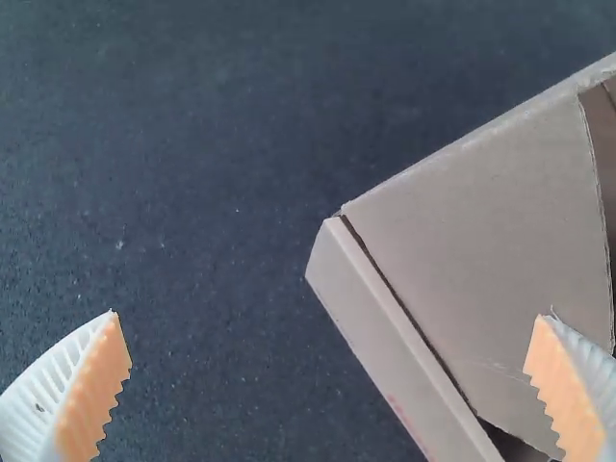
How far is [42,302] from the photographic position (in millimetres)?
244

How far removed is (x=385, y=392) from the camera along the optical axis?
24.8 centimetres

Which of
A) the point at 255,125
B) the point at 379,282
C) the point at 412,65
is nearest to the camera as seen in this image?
the point at 379,282

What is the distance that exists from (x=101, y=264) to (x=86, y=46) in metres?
0.15

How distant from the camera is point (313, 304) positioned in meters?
0.27

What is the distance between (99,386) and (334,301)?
0.484ft

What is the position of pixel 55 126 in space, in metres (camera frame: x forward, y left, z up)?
(0.275, 0.168, 0.069)

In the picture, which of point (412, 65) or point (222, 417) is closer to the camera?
point (222, 417)

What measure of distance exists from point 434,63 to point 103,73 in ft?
0.70

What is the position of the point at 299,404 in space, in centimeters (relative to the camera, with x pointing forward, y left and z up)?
(24.9, 1.6, -8.0)

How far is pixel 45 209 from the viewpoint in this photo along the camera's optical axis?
0.849 feet

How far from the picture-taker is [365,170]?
11.53 inches

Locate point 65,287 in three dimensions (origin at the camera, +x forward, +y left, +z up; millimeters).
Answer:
(248, 141, -25)

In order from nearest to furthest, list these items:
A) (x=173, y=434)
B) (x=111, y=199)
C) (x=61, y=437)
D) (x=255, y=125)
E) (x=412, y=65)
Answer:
1. (x=61, y=437)
2. (x=173, y=434)
3. (x=111, y=199)
4. (x=255, y=125)
5. (x=412, y=65)

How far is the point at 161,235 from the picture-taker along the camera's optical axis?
26.5 centimetres

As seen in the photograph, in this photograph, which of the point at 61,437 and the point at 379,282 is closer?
the point at 61,437

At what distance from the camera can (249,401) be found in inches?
9.70

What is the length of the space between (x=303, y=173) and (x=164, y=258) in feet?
0.29

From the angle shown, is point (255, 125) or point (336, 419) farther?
point (255, 125)

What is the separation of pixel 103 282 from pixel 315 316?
11.2cm

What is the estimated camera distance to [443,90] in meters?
0.32

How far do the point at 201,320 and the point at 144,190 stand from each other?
0.08 m

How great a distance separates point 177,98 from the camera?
0.29 metres
